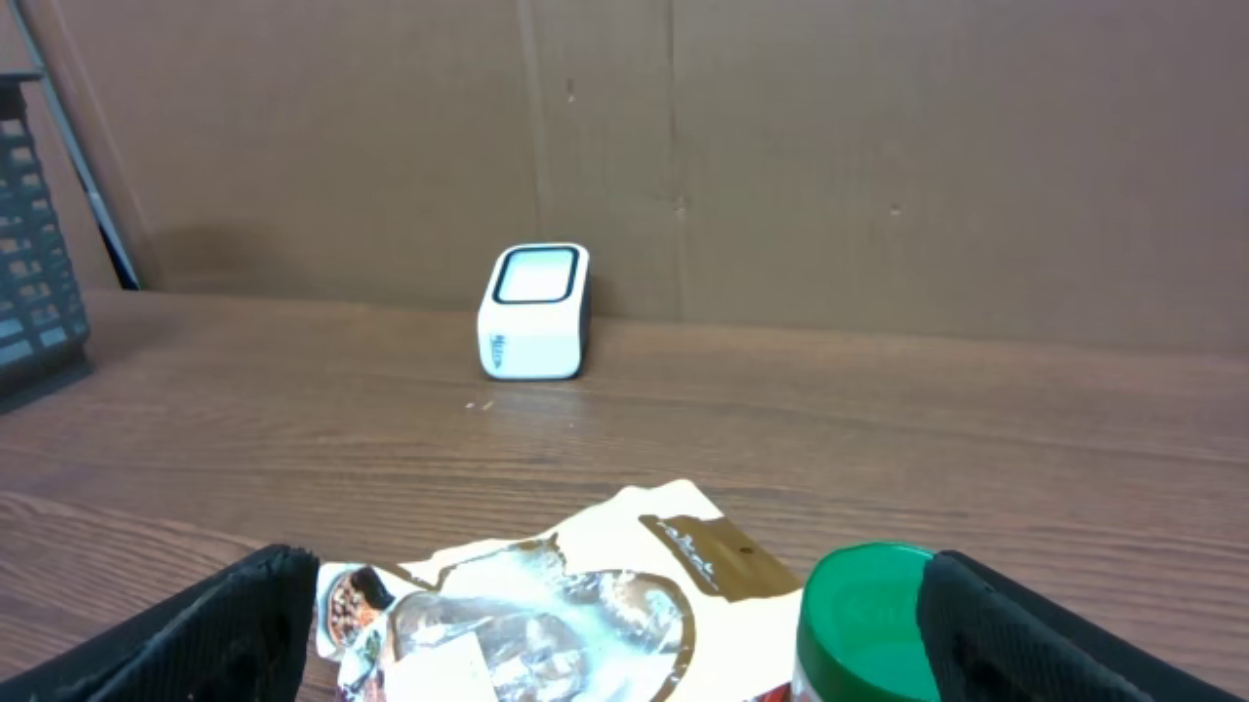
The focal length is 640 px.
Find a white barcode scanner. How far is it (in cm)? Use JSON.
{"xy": [535, 303], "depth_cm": 55.4}
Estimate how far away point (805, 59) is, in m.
0.529
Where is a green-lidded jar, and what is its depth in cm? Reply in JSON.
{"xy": [861, 644], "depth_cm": 19.9}
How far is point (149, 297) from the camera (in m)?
0.862
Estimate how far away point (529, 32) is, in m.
0.593
